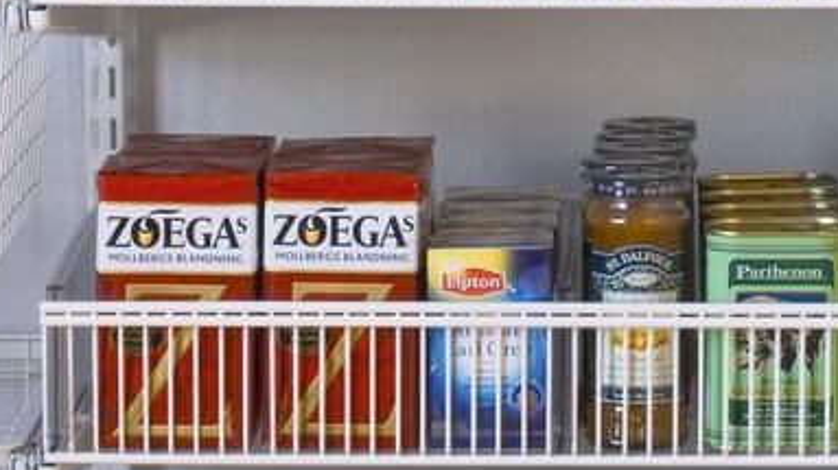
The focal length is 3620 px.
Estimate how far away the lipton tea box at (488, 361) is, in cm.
212.5
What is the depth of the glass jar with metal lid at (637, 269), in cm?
212.9
